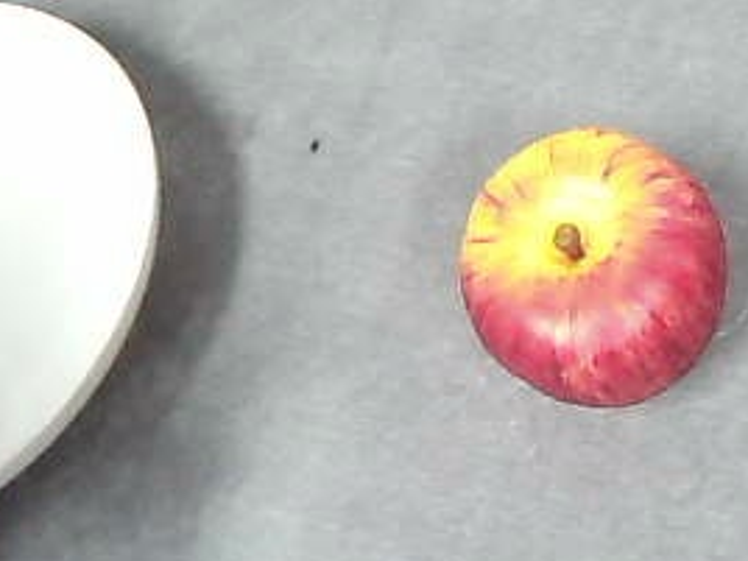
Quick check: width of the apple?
Around 0.070 metres.
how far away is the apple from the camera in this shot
Around 0.318 metres.
